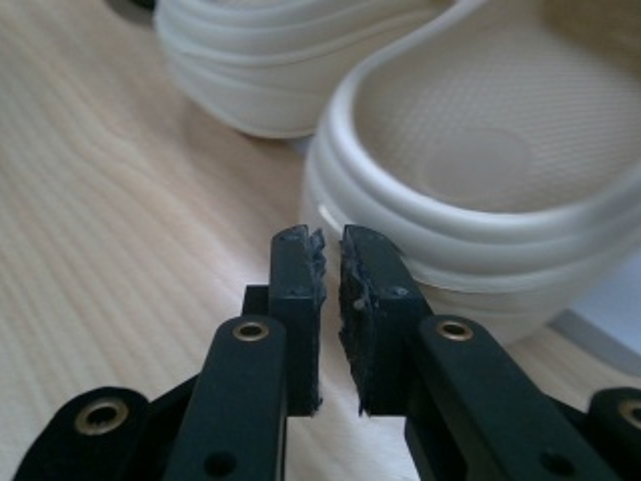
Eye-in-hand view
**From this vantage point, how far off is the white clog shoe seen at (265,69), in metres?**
about 0.15 meters

